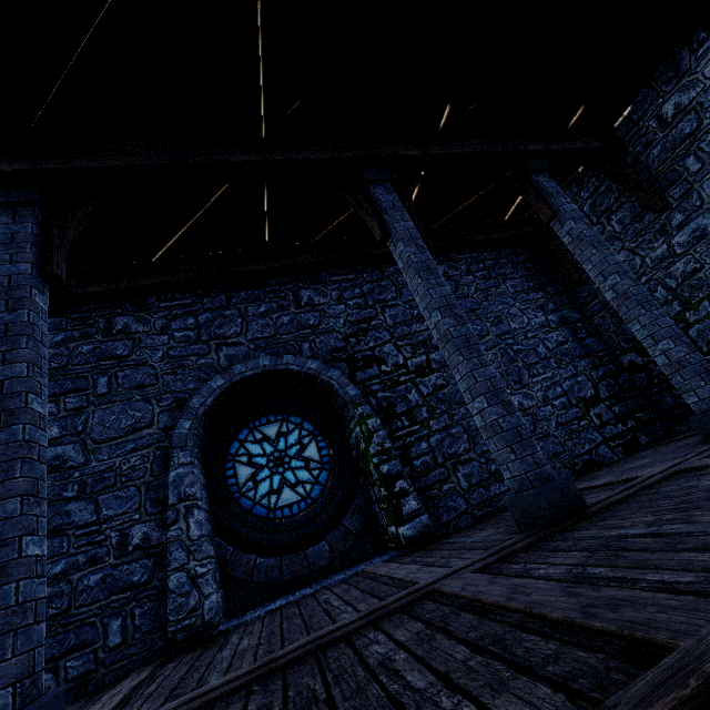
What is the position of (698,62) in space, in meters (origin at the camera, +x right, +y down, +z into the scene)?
(5.86, -4.99, 6.06)

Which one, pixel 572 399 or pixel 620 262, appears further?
pixel 572 399

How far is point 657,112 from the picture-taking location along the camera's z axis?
6.73 meters

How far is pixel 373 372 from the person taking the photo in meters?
7.10

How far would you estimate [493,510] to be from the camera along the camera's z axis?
622 cm

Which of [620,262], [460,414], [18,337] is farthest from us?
[460,414]

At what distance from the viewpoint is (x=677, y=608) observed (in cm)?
131

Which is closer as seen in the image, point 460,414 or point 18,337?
point 18,337

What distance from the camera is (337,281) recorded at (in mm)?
8055

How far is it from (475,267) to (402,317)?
276cm

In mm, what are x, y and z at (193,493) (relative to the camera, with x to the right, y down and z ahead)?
(-2421, 2071, 5324)

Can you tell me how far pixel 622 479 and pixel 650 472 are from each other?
1.06 ft

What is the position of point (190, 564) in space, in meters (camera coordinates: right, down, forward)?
(-2.25, 2.86, 4.85)

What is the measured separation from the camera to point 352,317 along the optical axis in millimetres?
7645

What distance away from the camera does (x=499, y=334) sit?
8195 mm

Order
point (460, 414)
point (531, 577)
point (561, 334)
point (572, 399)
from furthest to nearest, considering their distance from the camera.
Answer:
point (561, 334) → point (572, 399) → point (460, 414) → point (531, 577)

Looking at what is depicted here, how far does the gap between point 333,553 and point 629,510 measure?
4.69 meters

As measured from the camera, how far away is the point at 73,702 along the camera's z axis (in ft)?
13.2

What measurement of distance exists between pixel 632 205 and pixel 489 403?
6.60 m

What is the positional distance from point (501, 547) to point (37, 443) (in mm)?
4283

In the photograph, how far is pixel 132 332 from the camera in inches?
258

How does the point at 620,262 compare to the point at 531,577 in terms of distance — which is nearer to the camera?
the point at 531,577

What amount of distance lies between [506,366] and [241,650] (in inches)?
265
